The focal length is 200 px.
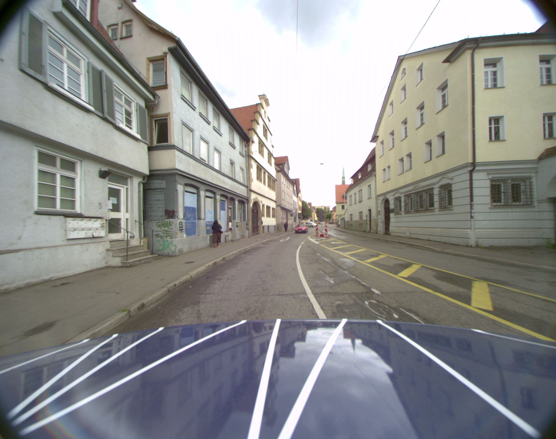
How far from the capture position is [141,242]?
8.05m

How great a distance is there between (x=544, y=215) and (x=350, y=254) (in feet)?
33.3

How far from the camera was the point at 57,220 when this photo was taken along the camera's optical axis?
203 inches

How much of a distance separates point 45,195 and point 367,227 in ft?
91.0

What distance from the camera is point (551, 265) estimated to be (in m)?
7.10

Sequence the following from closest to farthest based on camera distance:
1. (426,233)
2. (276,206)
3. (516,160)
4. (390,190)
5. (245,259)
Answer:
1. (245,259)
2. (516,160)
3. (426,233)
4. (390,190)
5. (276,206)

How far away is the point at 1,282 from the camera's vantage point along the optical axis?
4070mm

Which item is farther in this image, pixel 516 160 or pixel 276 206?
pixel 276 206

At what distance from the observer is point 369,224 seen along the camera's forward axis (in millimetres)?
25518

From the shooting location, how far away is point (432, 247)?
11686 mm

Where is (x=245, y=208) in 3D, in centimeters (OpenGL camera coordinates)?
(-310, 118, -1814)

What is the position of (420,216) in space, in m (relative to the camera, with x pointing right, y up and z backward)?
(10.76, 0.41, -14.88)

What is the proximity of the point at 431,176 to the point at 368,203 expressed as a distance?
1249cm

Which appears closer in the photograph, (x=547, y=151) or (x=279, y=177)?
(x=547, y=151)

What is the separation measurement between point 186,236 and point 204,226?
56.1 inches

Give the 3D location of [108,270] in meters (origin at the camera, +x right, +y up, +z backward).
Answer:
(-5.69, -1.61, -6.50)

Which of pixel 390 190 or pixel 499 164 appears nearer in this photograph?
pixel 499 164

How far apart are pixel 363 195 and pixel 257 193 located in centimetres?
1637

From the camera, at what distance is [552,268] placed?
678 cm

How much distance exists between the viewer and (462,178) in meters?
11.0

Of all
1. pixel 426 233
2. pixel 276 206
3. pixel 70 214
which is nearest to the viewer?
pixel 70 214

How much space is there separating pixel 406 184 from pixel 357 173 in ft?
49.6

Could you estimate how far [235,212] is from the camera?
15.7m
